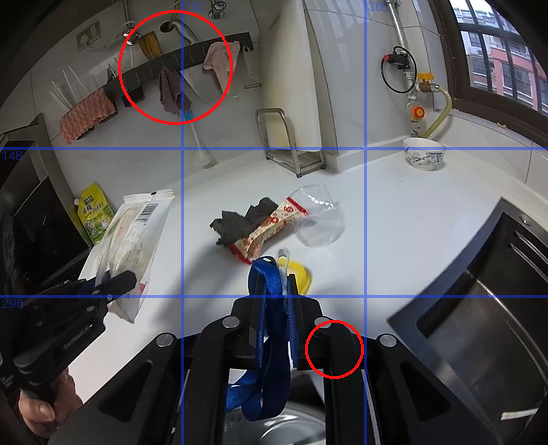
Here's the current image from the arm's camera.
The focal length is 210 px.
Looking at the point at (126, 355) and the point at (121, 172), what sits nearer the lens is the point at (126, 355).
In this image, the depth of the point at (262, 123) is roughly 570 millimeters.
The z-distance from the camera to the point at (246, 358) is 65 millimeters.
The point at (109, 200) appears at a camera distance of 520 millimeters.
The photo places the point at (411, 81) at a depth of 360 millimeters.
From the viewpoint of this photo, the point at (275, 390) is 83 millimeters away.
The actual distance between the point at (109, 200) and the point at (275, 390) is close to 715 millimeters.
